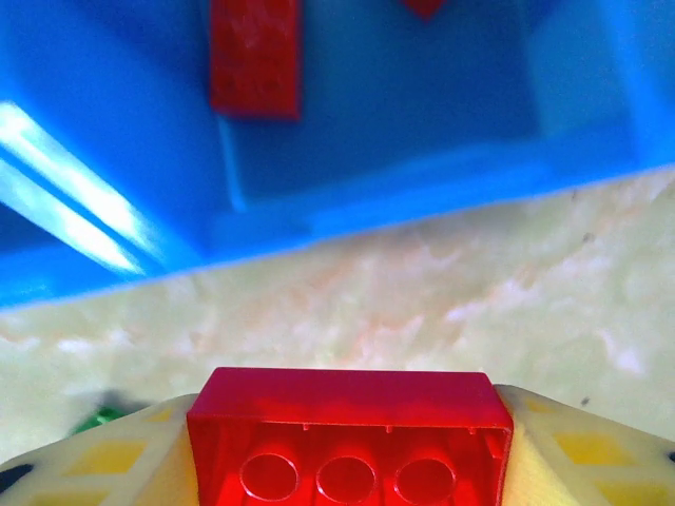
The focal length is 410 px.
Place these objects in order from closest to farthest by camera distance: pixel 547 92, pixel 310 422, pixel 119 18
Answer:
1. pixel 310 422
2. pixel 119 18
3. pixel 547 92

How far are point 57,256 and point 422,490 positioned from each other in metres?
0.123

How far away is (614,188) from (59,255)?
20.7 centimetres

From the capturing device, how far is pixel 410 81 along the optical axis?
0.543 feet

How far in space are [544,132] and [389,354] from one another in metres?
0.113

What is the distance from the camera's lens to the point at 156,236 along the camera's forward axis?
10.4cm

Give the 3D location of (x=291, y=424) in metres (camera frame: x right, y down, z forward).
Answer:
(-0.009, 0.033, 0.079)

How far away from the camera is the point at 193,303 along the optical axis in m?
0.183

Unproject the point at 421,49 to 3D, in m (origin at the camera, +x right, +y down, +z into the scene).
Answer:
(0.033, -0.082, 0.164)

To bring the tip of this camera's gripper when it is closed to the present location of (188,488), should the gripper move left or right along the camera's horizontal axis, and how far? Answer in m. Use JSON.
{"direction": "left", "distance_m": 0.030}

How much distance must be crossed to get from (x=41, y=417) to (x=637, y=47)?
0.271 meters

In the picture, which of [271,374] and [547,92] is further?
[547,92]

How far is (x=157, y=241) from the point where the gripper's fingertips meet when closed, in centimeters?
6.4

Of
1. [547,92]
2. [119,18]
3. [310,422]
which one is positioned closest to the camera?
[310,422]

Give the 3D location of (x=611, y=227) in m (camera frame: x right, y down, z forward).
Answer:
(0.113, -0.011, 0.170)

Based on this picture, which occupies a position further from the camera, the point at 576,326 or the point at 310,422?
the point at 576,326

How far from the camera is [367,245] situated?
0.579ft

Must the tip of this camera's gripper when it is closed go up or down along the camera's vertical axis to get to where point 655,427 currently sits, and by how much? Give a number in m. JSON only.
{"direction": "down", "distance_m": 0.040}

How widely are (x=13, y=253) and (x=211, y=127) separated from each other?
0.112 meters

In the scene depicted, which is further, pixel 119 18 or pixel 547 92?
pixel 547 92

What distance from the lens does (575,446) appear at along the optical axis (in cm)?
6.6

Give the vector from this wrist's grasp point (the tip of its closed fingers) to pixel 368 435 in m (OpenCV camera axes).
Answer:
(0.004, -0.002, -0.015)

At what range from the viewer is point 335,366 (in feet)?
0.600

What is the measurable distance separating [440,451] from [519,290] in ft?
0.380

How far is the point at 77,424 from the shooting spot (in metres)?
0.192

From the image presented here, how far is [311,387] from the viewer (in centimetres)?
8.3

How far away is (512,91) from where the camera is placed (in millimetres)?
164
